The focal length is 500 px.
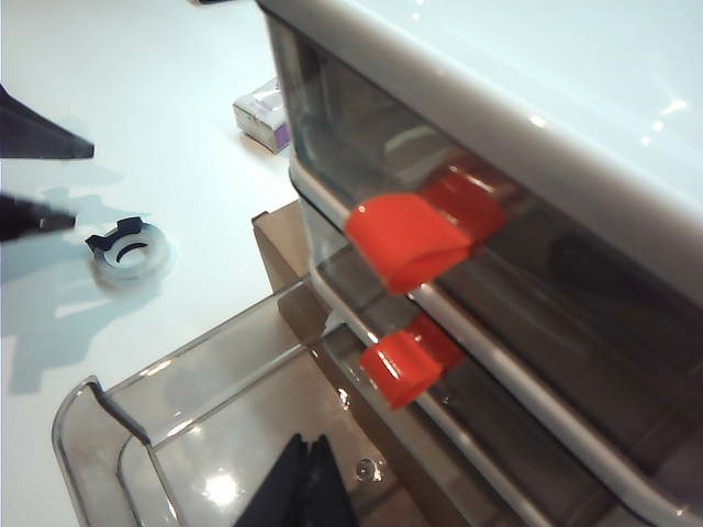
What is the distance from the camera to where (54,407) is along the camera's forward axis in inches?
11.73

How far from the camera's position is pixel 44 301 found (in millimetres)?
343

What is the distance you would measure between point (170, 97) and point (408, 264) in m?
0.465

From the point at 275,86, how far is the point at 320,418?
0.287 m

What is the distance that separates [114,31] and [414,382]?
59.0 cm

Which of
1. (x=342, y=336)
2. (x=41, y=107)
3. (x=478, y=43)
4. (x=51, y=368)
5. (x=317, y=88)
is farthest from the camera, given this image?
(x=41, y=107)

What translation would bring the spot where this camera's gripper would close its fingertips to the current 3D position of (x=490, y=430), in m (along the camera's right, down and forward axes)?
(0.043, 0.007, 0.034)

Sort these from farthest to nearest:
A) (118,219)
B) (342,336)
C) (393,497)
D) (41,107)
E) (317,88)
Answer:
1. (41,107)
2. (118,219)
3. (393,497)
4. (342,336)
5. (317,88)

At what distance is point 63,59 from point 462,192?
58.2cm

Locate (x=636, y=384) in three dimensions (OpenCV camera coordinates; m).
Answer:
(0.042, 0.019, 0.076)

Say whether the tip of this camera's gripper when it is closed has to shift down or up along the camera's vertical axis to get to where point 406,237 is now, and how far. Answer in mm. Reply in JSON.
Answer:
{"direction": "up", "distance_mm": 41}

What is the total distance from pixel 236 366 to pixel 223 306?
4.6 cm

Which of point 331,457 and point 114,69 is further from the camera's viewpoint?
point 114,69

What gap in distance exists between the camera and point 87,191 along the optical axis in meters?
0.404

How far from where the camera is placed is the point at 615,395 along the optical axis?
8.1cm

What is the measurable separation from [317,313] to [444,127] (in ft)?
0.586

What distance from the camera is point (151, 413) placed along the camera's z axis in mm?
293

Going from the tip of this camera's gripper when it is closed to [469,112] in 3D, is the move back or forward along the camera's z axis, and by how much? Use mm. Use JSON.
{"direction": "back", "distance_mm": 30}

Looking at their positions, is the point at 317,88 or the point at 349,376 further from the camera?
the point at 349,376

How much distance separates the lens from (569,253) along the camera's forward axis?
7.1 cm

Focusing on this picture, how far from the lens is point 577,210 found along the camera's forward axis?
5.9 cm

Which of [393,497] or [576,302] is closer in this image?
[576,302]

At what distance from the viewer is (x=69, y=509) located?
0.263 m

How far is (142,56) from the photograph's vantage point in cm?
52.2

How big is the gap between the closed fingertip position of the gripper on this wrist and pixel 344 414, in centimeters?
20.1

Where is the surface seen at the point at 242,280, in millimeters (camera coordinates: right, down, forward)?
(-81, 13, 348)

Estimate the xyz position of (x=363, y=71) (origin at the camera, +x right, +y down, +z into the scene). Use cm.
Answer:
(0.1, -3.1, 8.2)
